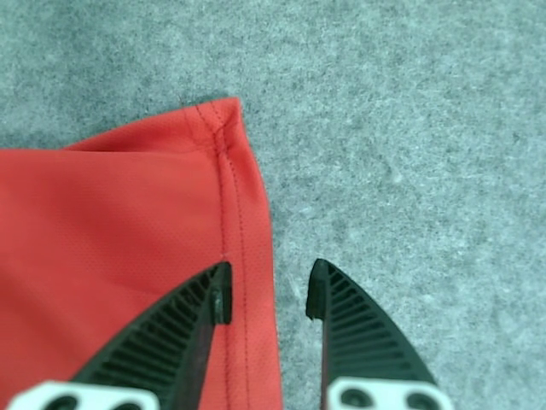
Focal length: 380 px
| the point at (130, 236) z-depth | 0.15 m. |
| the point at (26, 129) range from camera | 0.18 m. |
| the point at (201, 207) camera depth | 0.16 m. |
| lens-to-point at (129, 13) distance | 0.18 m. |
